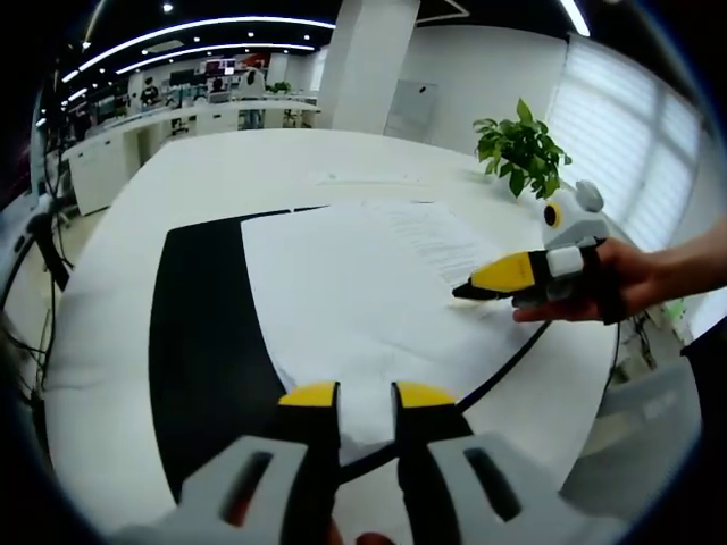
By my estimate, the potted plant at (523, 141) is 0.62 m from the camera.
By my estimate, the spot at pixel (450, 336) is 0.21 m from the camera.
By my estimate, the spot at pixel (340, 92) is 2.09 m from the camera.
By my estimate, the spot at pixel (324, 94) is 2.31 m from the camera.
By my estimate, the spot at pixel (360, 190) is 0.43 m from the camera.
